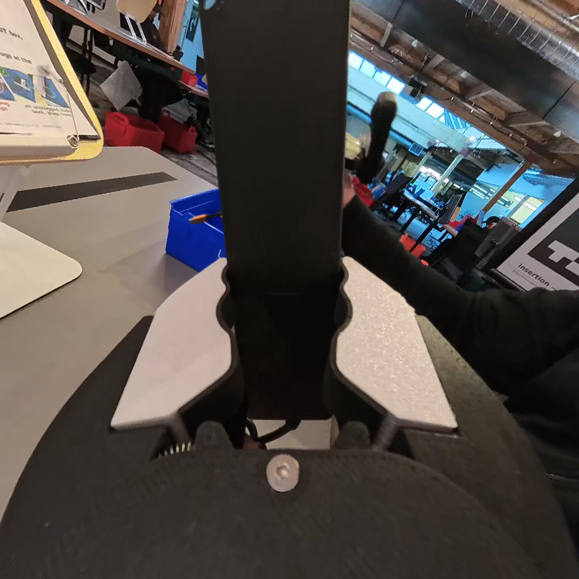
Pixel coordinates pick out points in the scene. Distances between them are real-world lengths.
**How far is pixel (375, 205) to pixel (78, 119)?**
2.322 metres

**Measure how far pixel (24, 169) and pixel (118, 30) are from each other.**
2.719 metres

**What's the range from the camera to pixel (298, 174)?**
0.095 metres

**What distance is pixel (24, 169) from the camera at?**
0.290 metres

